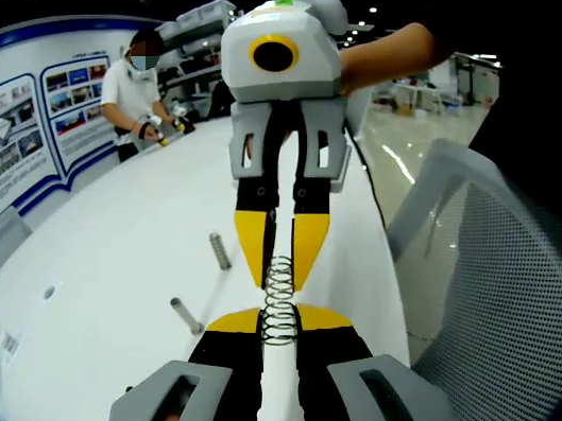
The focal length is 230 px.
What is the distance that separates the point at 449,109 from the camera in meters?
3.992

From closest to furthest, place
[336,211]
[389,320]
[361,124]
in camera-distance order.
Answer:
[389,320], [336,211], [361,124]

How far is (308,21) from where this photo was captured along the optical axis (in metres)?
0.087

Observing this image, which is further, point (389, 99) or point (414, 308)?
point (389, 99)

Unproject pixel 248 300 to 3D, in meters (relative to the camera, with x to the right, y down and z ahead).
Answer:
(-0.038, 0.108, 0.252)

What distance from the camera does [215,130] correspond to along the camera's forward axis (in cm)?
119.7

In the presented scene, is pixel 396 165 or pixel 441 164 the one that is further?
pixel 396 165

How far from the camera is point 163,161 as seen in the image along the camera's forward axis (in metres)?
0.838

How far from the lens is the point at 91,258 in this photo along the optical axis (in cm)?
34.0

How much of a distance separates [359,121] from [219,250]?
918 millimetres

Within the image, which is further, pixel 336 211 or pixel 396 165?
pixel 396 165

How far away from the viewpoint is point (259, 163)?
0.458 feet

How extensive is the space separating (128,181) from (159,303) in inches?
25.81

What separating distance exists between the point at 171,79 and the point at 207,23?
0.711 meters

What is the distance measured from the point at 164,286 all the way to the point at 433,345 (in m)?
0.364

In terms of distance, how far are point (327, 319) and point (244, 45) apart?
0.466ft

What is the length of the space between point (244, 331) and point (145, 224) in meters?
0.446

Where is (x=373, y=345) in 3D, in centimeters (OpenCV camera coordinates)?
(9.3, 13.5, 18.2)

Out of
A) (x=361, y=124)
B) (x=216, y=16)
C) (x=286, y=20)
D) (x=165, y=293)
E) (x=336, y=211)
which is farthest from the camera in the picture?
(x=216, y=16)

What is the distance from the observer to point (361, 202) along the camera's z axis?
1.296ft

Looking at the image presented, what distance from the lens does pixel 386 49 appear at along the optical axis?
0.197 m

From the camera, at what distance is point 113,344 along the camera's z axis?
190 millimetres

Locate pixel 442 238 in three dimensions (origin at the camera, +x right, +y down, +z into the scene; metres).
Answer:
(0.205, 0.037, 0.230)
